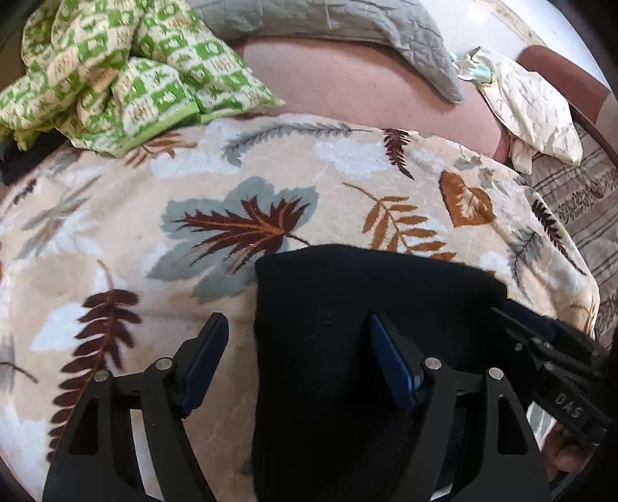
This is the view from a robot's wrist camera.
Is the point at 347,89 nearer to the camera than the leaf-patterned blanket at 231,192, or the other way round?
leaf-patterned blanket
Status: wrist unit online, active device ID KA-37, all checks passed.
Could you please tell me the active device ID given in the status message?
The active device ID is KA-37.
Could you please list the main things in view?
Patterned fabrics, a black cloth item, cushion-like items, gripper
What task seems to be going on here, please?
The gripper seems to be picking up or placing a piece of black fabric.
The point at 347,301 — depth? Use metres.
0.117
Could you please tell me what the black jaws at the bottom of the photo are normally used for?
They are normally used for grasping and holding objects.
